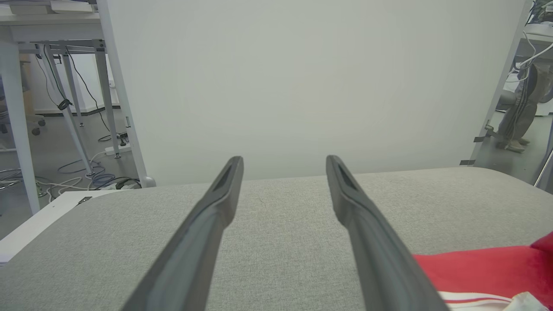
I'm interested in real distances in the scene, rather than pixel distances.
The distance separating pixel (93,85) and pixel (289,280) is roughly 306.5 centimetres.
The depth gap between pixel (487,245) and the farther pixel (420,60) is 32.0 centimetres.
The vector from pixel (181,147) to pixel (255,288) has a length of 56.7 centimetres.
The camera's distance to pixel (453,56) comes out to 61.9 centimetres.
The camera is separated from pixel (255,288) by 25.1 centimetres.
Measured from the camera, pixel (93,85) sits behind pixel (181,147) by 161.7 centimetres.
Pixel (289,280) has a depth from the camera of 25.9 centimetres.
